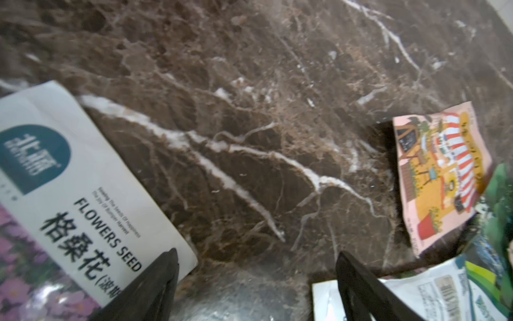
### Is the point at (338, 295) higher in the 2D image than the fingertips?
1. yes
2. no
2. no

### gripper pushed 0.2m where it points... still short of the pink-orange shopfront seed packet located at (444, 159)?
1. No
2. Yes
1. No

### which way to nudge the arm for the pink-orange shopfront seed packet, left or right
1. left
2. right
2. right

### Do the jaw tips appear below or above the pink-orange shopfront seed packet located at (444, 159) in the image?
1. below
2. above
1. below

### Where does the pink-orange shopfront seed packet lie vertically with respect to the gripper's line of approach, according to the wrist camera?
up: 0.006m

